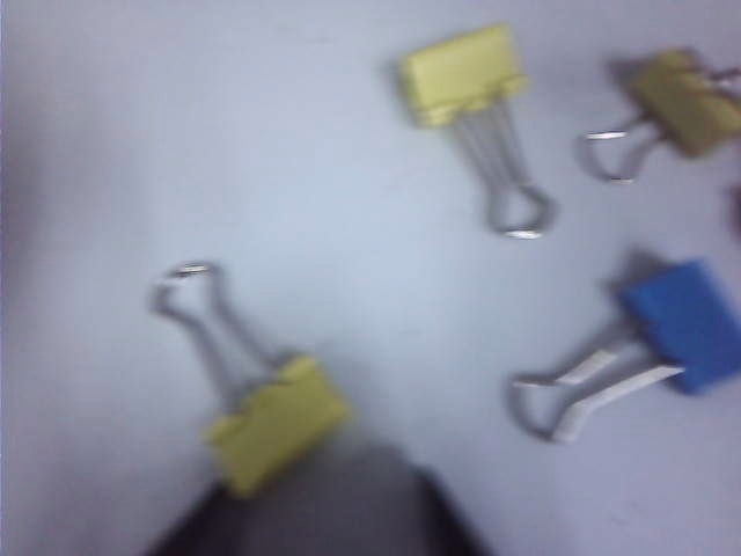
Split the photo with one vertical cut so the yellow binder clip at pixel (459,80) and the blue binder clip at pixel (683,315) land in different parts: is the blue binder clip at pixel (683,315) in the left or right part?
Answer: Right
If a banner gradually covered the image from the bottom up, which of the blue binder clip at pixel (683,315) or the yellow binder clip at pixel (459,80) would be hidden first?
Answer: The blue binder clip
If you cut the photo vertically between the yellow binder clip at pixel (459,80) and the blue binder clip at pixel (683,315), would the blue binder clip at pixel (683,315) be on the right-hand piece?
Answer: Yes
